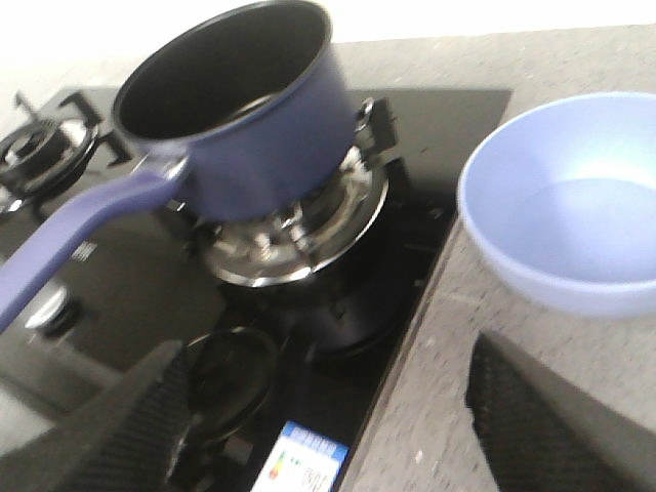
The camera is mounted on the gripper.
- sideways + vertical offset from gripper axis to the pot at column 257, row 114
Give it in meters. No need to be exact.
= 0.04 left; 0.03 up
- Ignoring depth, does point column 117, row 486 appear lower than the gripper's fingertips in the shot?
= Yes.
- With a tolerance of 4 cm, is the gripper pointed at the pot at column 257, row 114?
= No.
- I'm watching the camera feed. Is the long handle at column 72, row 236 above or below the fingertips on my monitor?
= Above.
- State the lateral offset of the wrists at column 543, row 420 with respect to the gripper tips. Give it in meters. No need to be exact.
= 0.03 right
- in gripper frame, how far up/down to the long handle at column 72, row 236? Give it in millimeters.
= 23 down
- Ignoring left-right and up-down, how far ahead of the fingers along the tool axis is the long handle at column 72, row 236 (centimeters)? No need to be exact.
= 15
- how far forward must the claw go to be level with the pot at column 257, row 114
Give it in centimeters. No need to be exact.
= 20
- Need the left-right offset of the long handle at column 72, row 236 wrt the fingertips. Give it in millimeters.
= 135 left
